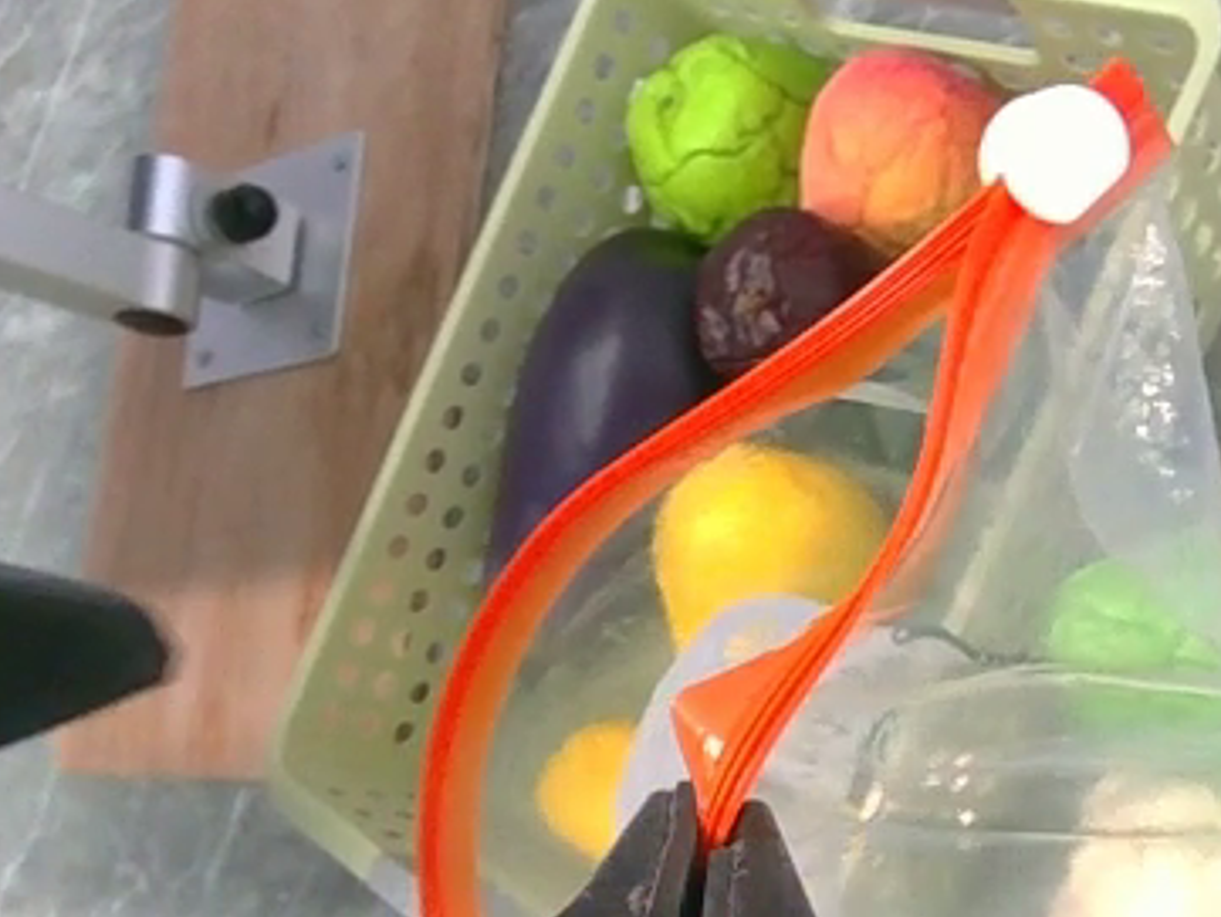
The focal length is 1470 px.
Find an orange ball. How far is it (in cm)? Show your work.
Location: (901, 106)
Endpoints: (869, 242), (920, 55)
Size in the image = √((920 - 869)² + (242 - 55)²) = 194 px
Real size ≈ 5.2 cm
Depth = focal length × real size / size in the image = 1470 × 5.2 / 194 = 39.4 cm
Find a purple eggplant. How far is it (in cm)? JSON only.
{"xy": [613, 377], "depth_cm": 43.2}
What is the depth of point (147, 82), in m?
0.743
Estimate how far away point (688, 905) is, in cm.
11.3
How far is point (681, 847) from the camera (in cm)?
12.5
